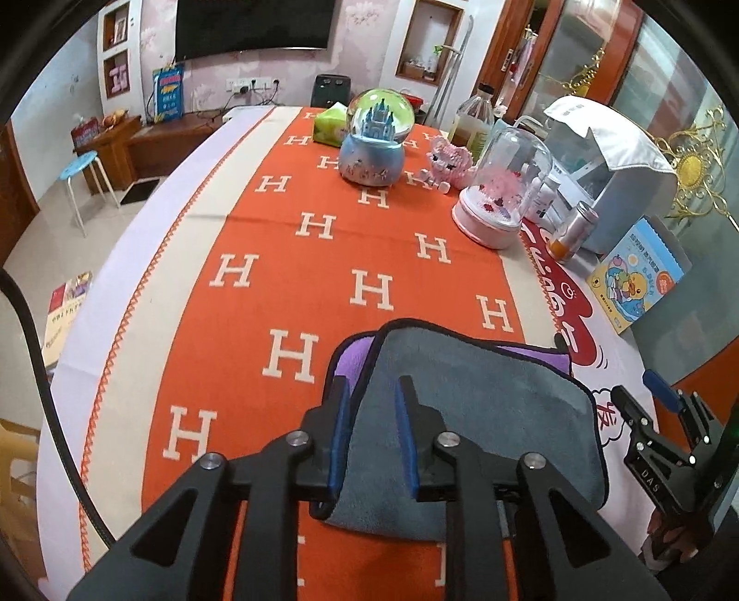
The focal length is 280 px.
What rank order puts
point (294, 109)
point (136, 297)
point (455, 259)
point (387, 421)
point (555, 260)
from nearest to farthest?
point (387, 421)
point (136, 297)
point (455, 259)
point (555, 260)
point (294, 109)

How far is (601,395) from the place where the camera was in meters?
0.28

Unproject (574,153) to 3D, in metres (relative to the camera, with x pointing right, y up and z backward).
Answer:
(0.424, 0.327, -0.396)

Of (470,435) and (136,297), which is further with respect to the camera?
(136,297)

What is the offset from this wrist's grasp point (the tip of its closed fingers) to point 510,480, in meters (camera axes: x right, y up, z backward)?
(0.042, -0.014, 0.066)

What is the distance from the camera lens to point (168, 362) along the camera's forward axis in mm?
213

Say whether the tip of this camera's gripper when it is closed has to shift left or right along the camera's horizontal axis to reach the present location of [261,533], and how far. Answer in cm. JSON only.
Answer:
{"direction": "left", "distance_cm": 2.3}

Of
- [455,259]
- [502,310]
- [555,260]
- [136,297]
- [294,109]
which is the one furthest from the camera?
[294,109]

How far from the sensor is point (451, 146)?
15.73 inches

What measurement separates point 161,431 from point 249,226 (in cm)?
25.3

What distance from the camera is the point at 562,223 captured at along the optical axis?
38.8cm

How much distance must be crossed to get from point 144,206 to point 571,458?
0.65 metres

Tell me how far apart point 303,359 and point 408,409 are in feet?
0.54

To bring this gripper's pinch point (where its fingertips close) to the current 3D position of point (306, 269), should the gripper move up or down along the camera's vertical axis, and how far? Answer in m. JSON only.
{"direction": "up", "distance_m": 0.081}

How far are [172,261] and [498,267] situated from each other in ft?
1.39

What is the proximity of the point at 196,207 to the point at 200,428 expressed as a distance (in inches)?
11.60

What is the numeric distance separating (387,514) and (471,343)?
181 millimetres

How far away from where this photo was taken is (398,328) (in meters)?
0.26

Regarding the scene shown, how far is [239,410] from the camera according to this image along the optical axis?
0.21 metres

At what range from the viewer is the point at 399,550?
16.5cm

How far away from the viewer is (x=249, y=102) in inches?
57.92

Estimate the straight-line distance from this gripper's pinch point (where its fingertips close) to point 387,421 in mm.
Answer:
95

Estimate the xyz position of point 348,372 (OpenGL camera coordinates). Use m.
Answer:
(-0.016, -0.051, -0.238)

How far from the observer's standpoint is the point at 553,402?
9.69 inches

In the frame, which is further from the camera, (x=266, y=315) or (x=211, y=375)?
(x=266, y=315)

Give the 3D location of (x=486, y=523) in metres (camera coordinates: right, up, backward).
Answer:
(0.027, -0.047, -0.047)

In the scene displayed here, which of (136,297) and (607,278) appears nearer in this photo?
(136,297)
